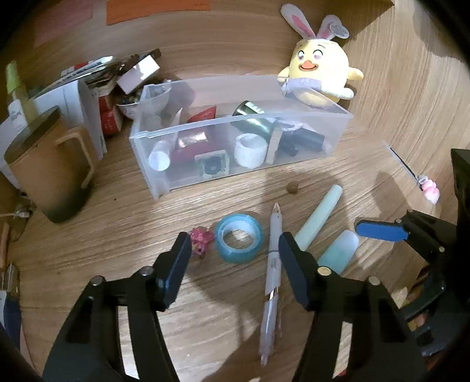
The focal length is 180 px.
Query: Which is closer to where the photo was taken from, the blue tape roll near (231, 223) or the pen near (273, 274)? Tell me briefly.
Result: The pen is in front.
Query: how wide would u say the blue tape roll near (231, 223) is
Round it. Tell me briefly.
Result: The blue tape roll near (231, 223): about 4 cm.
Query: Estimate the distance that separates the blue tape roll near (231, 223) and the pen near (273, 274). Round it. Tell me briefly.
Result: Looks like 5 cm.
